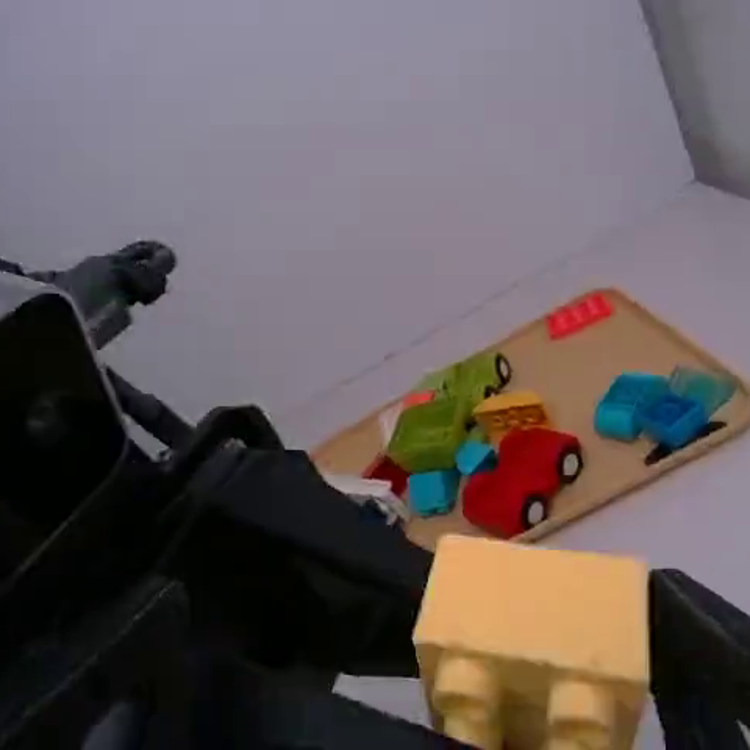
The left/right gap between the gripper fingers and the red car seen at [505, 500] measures 6 cm right.
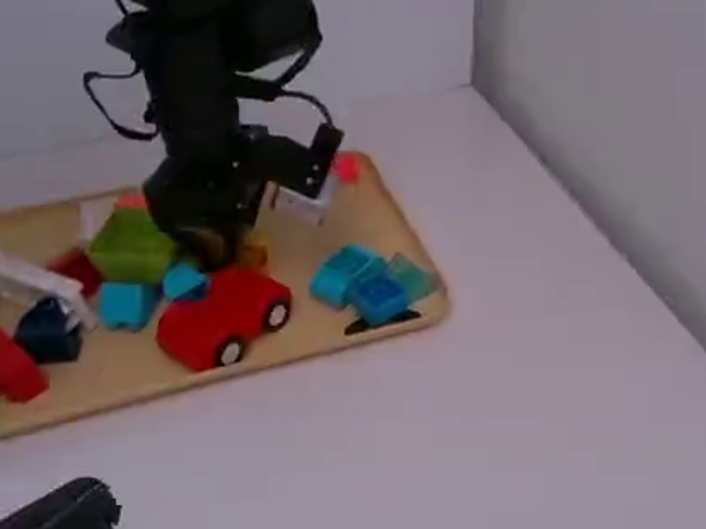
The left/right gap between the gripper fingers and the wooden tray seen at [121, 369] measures 23 cm left.
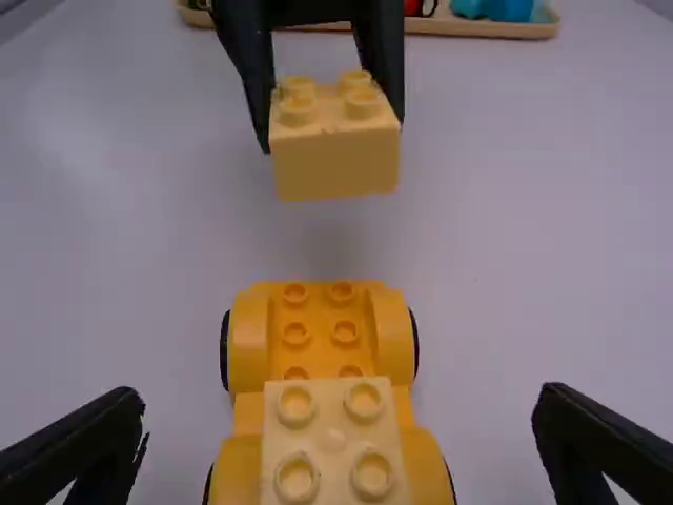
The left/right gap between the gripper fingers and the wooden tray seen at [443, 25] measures 10 cm right.
